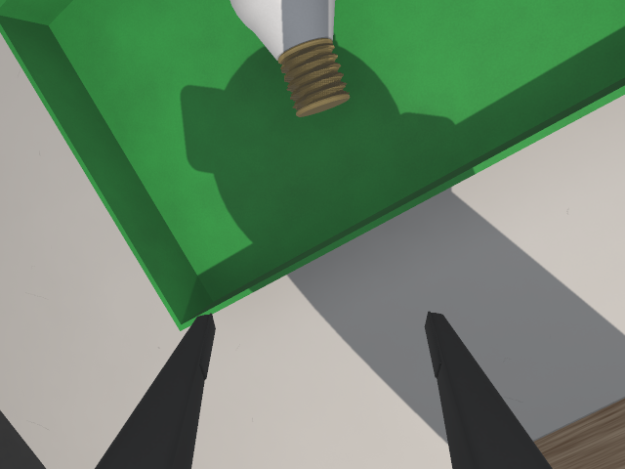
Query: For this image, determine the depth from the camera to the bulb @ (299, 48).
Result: about 19.8 cm
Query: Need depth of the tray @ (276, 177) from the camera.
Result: about 25.3 cm
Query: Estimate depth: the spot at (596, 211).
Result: about 21.3 cm
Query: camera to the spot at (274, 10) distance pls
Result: about 19.2 cm
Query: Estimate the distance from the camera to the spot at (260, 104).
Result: about 24.7 cm
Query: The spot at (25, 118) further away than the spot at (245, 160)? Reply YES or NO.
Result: YES
